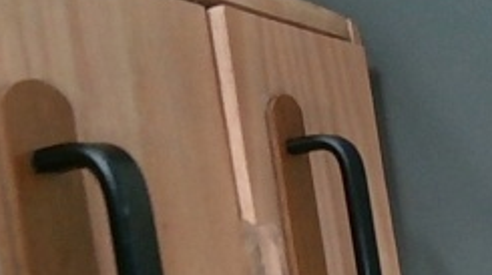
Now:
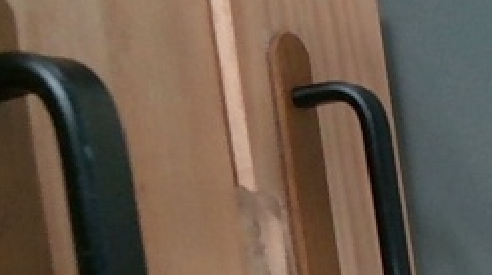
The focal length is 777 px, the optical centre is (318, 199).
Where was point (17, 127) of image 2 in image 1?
[76, 190]
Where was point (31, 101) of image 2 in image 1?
[85, 172]
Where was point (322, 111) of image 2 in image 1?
[312, 155]
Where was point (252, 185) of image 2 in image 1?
[252, 219]
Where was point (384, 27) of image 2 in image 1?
[374, 74]
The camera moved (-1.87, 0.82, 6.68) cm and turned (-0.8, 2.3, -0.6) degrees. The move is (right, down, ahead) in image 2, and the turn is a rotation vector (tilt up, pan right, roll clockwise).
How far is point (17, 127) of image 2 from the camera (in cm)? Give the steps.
Same point in image 1: (76, 190)
Lens distortion: small
With the camera's turn undone = (76, 190) rotated by (0.8, -2.3, 0.6) degrees = (41, 176)
Shift in y = 176 - 127 = 49 px
Pixels from centre = 176 - 199 = -23 px
Depth = (focal length * move down - pixels from centre * move ahead) / shift = (777 * 0.82 - (-23) * 6.68) / 49 = (637.14 - (-153.64)) / 49 = 790.78 / 49 = 16.1 cm
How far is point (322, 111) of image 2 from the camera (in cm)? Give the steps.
Same point in image 1: (312, 155)
Lens distortion: small
With the camera's turn undone = (312, 155) rotated by (0.8, -2.3, 0.6) degrees = (281, 144)
Shift in x = 281 - 322 = -41 px
Pixels from centre = 281 - 318 = -37 px
Depth = (focal length * move right - pixels from centre * move ahead) / shift = (777 * (-1.87) - (-37) * 6.68) / (-41) = (-1452.99 - (-247.16)) / (-41) = -1205.83 / (-41) = 29.4 cm
